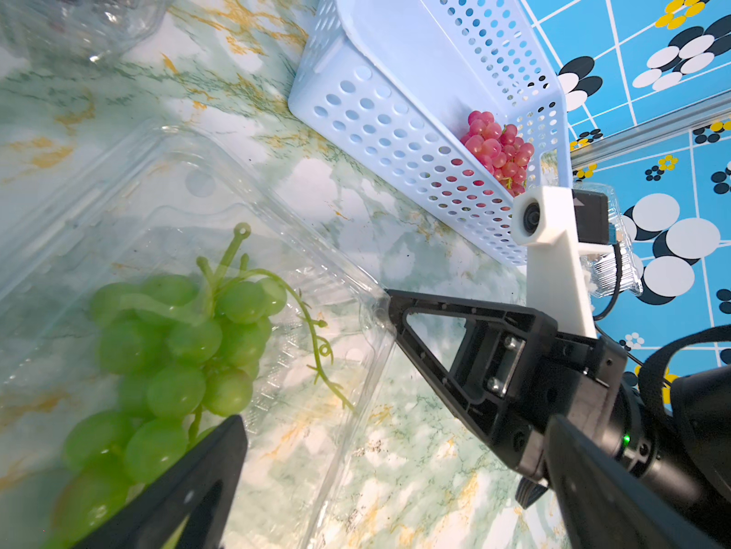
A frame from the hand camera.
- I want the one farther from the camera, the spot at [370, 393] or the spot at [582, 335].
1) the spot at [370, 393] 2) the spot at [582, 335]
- 1
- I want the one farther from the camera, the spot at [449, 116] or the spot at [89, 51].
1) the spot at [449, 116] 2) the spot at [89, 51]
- 1
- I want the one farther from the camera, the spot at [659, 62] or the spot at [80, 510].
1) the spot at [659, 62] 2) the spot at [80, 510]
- 1
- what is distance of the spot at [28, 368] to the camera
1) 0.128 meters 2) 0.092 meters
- 1
